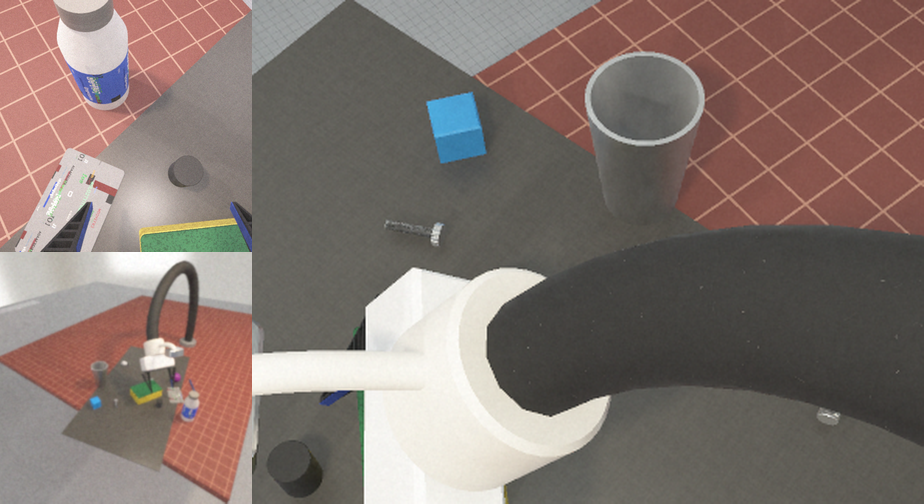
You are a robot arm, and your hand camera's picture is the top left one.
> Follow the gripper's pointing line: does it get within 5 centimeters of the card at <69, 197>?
no
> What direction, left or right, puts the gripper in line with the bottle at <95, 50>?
The bottle at <95, 50>? left.
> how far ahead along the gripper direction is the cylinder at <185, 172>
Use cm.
Approximately 3.2 centimeters.
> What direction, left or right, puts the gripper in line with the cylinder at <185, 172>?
I'm going with right.
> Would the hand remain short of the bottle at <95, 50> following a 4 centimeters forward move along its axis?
no
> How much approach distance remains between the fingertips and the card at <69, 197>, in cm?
3.7 centimeters more.
